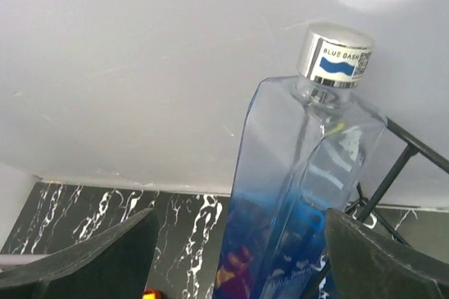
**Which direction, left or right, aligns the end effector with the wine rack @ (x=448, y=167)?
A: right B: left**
A

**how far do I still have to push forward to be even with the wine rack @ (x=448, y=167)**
2.1 cm

